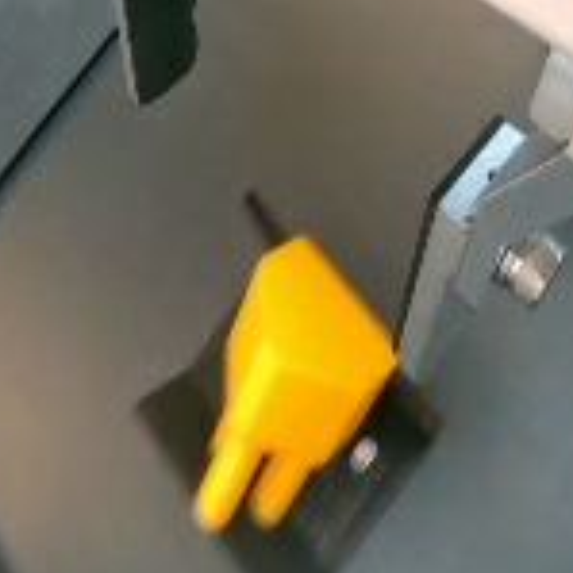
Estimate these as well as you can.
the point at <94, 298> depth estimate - 37.3 cm
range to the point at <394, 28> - 37.2 cm
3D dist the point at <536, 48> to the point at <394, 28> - 8.1 cm
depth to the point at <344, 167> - 36.1 cm
